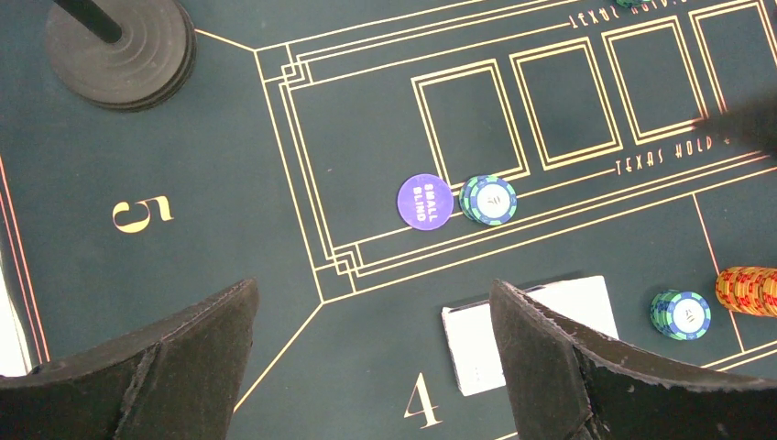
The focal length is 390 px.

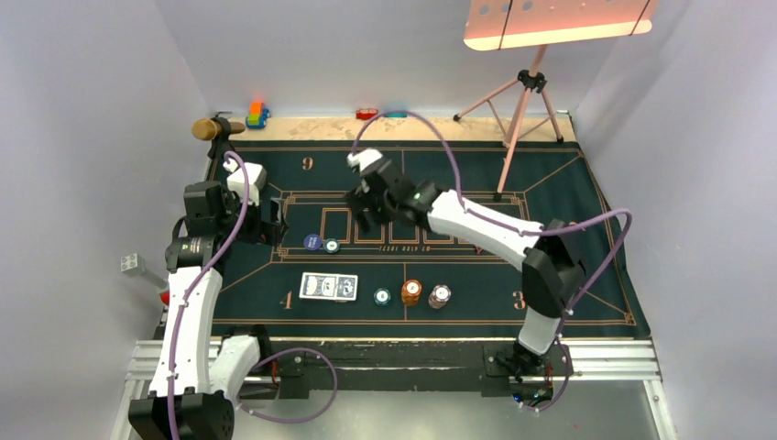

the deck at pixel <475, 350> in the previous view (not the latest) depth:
311 millimeters
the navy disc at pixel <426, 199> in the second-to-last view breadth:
47 millimeters
